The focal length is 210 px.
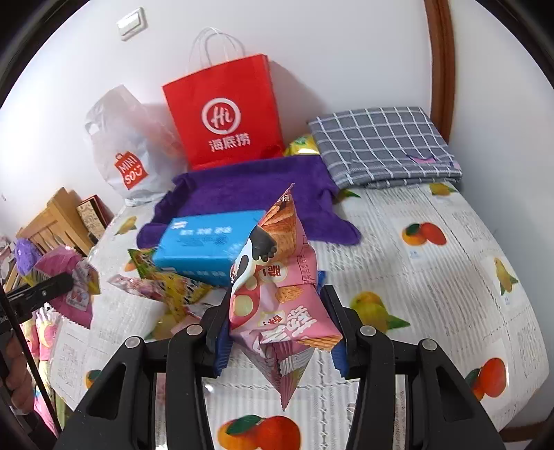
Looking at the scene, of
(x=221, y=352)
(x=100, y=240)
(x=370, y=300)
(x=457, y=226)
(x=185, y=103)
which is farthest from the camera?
(x=100, y=240)

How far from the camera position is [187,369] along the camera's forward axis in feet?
0.175

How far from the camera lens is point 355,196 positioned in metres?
0.363

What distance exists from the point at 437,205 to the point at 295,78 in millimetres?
427

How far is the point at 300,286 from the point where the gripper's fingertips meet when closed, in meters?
0.036

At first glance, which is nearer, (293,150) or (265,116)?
(265,116)

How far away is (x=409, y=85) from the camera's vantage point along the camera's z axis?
0.392m

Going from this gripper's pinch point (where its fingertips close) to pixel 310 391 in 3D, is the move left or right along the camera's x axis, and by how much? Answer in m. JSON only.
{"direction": "right", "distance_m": 0.027}

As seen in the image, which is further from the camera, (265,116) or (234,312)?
(265,116)

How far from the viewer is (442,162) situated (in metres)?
0.364

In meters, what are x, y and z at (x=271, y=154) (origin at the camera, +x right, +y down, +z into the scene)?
(-0.021, -0.183, 0.456)

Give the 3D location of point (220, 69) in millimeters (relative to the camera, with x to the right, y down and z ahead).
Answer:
(-120, -328, 315)

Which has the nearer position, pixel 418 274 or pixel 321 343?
pixel 321 343

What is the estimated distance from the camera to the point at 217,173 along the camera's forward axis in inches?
18.70

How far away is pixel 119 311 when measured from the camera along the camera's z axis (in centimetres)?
26.0

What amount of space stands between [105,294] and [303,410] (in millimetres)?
381

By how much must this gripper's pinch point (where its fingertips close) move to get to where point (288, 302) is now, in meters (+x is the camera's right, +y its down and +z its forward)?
(0.002, -0.008, -0.041)

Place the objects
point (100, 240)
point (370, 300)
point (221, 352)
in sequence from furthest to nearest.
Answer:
point (100, 240) → point (370, 300) → point (221, 352)

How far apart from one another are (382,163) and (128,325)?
1.755 feet

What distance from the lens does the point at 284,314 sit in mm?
83

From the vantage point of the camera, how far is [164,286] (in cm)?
21.6

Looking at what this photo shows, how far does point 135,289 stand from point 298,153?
41.3 centimetres

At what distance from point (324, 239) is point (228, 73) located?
0.367 metres

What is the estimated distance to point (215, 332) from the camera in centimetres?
7.4

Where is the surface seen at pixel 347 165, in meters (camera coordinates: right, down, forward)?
(0.126, -0.133, 0.378)

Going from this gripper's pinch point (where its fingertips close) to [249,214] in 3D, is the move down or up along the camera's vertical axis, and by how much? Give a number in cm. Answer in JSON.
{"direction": "up", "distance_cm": 6.5}

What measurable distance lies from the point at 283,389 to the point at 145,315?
26.2 centimetres
